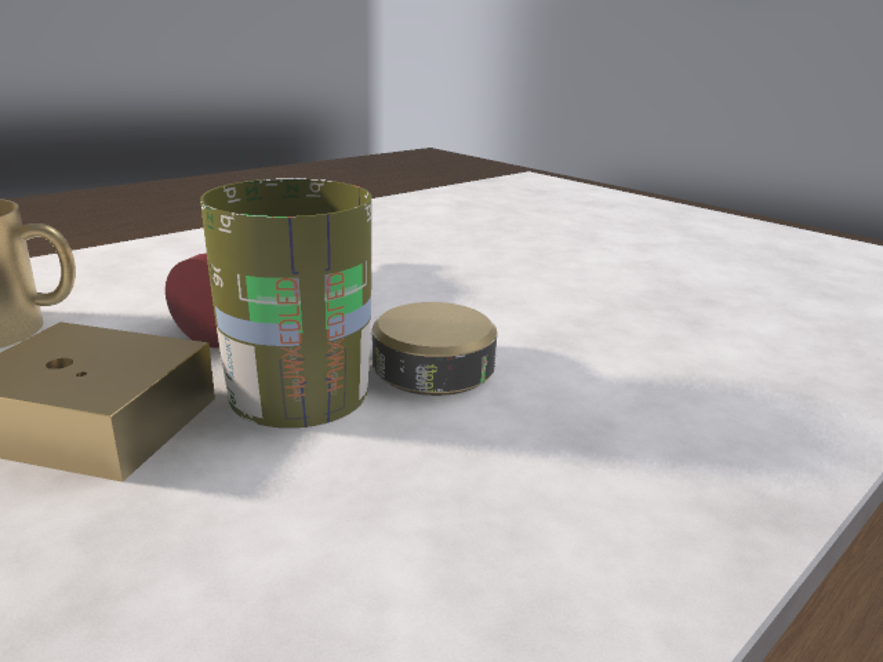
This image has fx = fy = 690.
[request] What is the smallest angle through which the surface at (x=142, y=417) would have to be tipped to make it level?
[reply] 90°
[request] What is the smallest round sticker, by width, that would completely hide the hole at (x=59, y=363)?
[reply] 0.014 metres
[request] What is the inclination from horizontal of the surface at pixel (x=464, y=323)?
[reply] 0°
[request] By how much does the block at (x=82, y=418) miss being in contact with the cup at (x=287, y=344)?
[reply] 0.006 metres
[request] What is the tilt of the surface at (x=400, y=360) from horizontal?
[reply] 90°
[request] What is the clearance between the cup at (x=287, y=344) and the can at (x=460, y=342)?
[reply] 0.007 metres
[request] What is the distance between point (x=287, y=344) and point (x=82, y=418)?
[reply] 0.108 metres
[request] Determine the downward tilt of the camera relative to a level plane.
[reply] 24°
